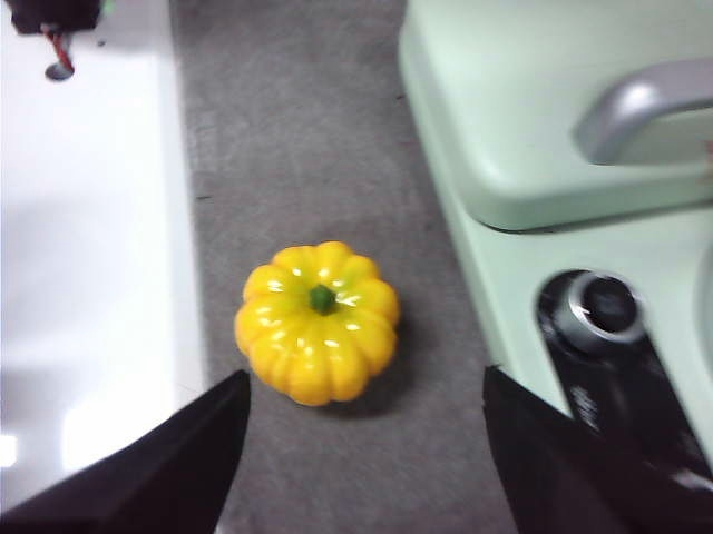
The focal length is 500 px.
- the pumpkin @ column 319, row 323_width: 7.6 cm
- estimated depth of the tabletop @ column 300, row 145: 34.5 cm
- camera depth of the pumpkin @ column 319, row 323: 23.5 cm
